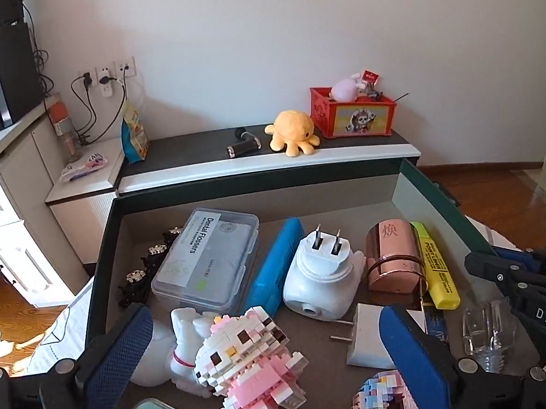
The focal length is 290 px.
- Suppose I rotate this shot 90° counterclockwise to make it portrait. Will the white ceramic figurine sit lower or higher in the frame than the orange plush octopus?
1: higher 2: lower
- 2
- Would the orange plush octopus need a longer hook than the white ceramic figurine to pull it in to the camera?
1: yes 2: no
- 1
- Which way should I push the rose-gold metal cup to get it farther from the white ceramic figurine: right or left, from the camera's view?
1: right 2: left
- 1
- To drag a selection box from the center of the orange plush octopus to the center of the white ceramic figurine in top-origin pixel coordinates, would the y displacement be positive or negative?
1: negative 2: positive
- 2
